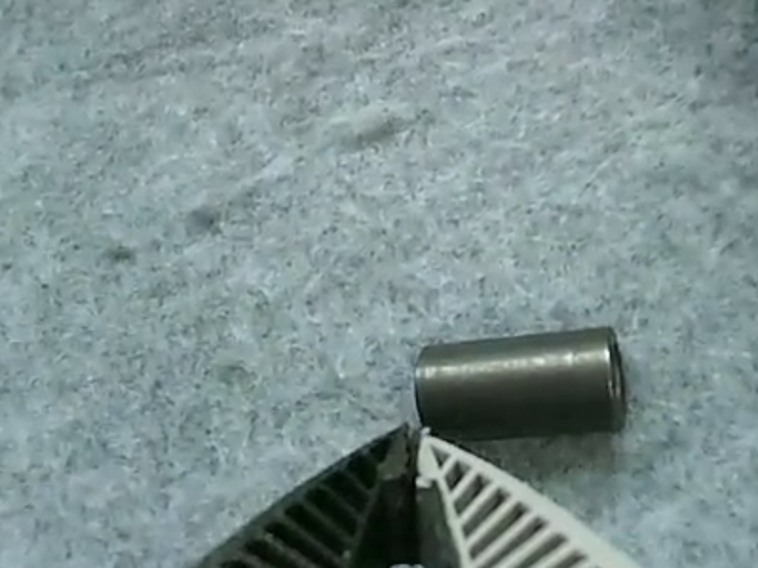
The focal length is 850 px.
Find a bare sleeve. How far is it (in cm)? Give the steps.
Location: (519, 380)
Edge pixels: (415, 391), (623, 378)
Size in pixels = sqrt((623 - 415)^2 + (391 - 378)^2) = 208 px
Actual size: about 3.5 cm
Depth = focal length * actual size / size in pixels = 850 * 3.5 / 208 = 14.3 cm
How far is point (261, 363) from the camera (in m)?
0.175
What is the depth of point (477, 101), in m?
0.173
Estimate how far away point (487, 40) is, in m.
0.176
